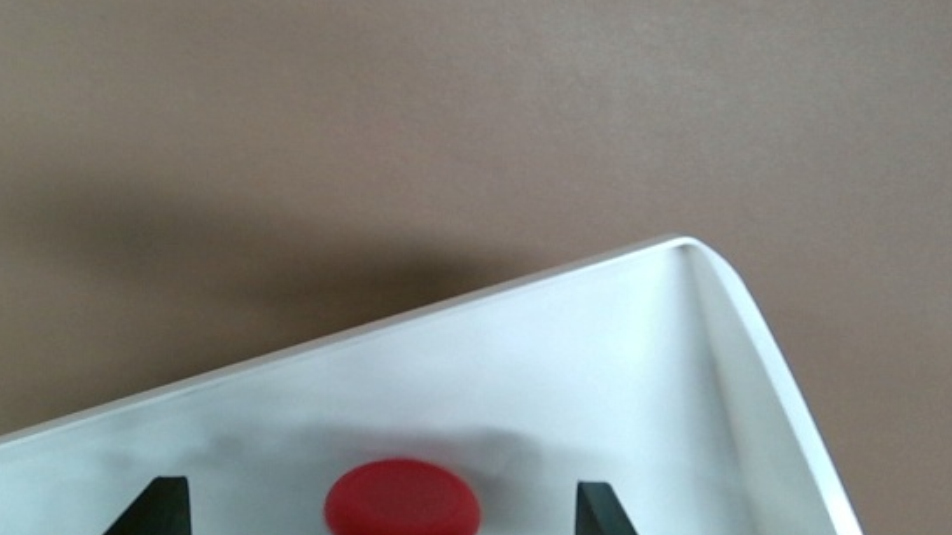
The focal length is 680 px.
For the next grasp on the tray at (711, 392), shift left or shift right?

right

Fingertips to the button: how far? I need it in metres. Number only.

0.009

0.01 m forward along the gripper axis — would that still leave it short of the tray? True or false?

true

